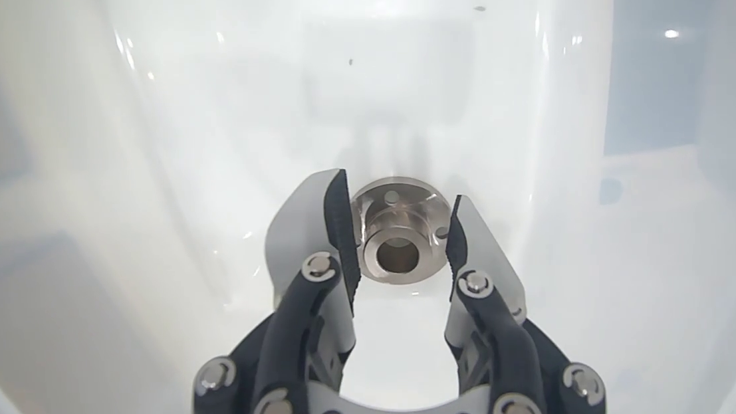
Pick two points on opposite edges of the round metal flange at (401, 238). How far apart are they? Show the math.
True size ≈ 4.7 cm
Endpoints: (401, 177), (401, 284)
Size in pixels = 284 − 177 = 107 px
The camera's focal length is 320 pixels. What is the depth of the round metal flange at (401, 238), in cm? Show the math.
Distance from the camera = focal length × true size ÷ size in pixels = 320 × 4.7 ÷ 107 = 14.1 cm
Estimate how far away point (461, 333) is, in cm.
8.7
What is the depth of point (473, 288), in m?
0.09
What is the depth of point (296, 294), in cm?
8.3
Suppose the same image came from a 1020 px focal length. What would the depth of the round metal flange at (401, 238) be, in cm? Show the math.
Distance from the camera = focal length × true size ÷ size in pixels = 1020 × 4.7 ÷ 107 = 44.8 cm
